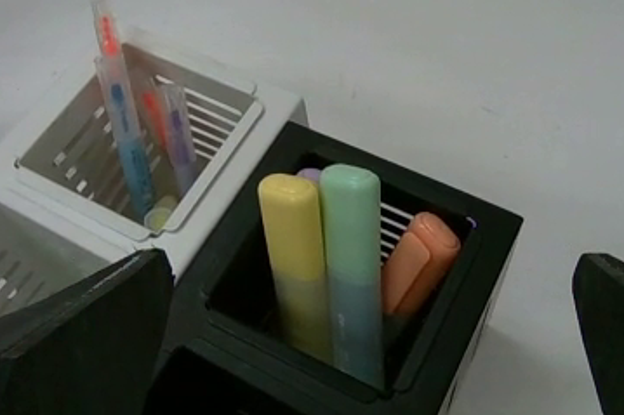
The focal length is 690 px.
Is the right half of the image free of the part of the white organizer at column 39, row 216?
yes
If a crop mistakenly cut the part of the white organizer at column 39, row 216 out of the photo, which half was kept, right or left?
right
